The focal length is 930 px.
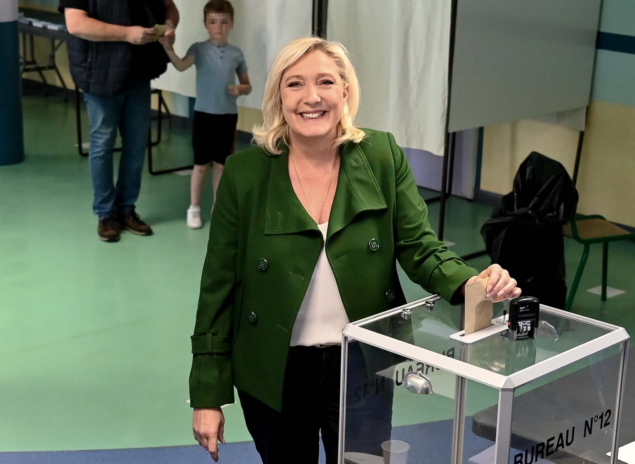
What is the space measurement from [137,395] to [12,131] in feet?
11.5

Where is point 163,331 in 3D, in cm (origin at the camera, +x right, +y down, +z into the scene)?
(-66, 42, 399)

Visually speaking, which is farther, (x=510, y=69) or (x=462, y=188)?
(x=462, y=188)

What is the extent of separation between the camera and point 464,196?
595cm

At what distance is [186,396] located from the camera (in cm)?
347

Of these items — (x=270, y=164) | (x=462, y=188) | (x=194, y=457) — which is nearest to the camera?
(x=270, y=164)

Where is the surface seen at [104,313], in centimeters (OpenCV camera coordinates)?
(-95, 36, 417)

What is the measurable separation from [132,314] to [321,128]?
2.52m

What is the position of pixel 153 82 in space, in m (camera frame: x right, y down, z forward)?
(-1.06, -0.96, 6.03)

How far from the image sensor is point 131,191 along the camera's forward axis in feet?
17.2

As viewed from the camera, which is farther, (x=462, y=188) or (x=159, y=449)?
(x=462, y=188)

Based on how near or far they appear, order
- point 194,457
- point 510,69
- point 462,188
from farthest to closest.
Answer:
point 462,188, point 510,69, point 194,457

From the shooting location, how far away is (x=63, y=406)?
3387mm

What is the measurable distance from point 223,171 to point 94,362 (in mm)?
2033

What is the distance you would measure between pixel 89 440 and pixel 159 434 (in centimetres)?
23

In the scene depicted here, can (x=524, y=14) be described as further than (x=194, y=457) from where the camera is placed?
Yes

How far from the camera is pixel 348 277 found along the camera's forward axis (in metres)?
1.87

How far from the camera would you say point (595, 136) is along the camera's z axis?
5.31 meters

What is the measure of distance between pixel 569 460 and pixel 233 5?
166 inches

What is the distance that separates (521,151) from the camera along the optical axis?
18.4 ft

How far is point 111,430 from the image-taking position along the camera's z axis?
3232mm

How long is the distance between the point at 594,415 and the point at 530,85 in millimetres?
3434

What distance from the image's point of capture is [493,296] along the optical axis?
5.41 ft
